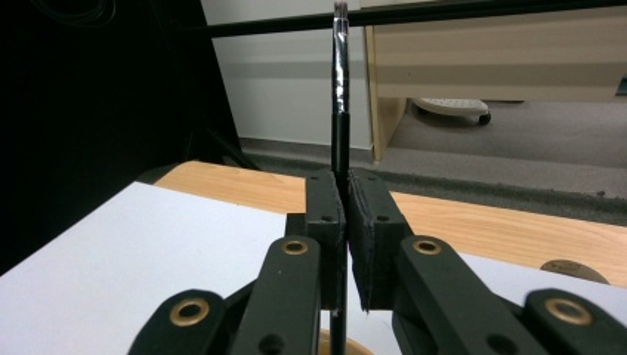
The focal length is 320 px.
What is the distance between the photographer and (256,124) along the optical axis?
1705mm

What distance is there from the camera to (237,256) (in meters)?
0.331

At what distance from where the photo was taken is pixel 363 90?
4.471 feet

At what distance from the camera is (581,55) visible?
99.7cm

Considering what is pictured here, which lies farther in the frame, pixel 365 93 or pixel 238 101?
pixel 238 101

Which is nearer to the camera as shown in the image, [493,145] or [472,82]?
[472,82]

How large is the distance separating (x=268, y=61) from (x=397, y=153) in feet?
2.492

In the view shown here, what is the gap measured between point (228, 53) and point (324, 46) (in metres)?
0.506

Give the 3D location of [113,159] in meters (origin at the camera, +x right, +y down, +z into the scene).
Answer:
(-0.677, -0.061, 1.083)

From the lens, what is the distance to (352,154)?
5.221ft

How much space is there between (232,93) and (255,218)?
1.407 meters

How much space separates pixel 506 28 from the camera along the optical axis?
1046mm

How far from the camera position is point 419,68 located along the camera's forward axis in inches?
48.96

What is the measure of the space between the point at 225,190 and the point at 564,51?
114.8 cm

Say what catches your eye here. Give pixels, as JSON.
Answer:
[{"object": "thin black stick", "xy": [340, 95]}]

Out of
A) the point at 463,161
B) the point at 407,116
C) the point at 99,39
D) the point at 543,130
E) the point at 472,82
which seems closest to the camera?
the point at 99,39

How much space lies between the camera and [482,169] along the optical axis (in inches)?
54.70

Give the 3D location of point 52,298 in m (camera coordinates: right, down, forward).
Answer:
(-0.263, 0.122, 0.322)
